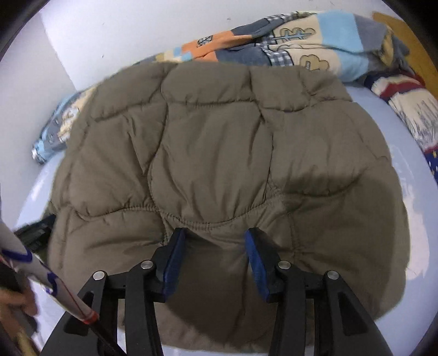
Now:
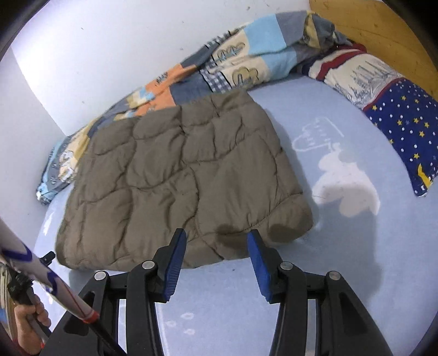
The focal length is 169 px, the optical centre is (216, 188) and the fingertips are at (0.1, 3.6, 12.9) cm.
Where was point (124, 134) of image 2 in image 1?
[147, 86]
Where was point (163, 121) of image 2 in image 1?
[225, 84]
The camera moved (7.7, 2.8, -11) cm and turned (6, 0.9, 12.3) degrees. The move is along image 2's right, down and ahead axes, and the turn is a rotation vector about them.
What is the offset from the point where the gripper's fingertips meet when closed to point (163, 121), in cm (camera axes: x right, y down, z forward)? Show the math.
Match in image 1: (225, 84)
Lens distortion: too large to triangulate
Depth by eye ≈ 26.1 cm
Right of the camera ≈ -9.0 cm
Down from the camera ≈ -11.4 cm
Offset = (right, down, depth) - fingertips = (-9.0, -11.4, 26.1) - (0.1, 3.6, 12.9) = (-9.1, -15.0, 13.2) cm
Would the fingertips close on that exact spot? no
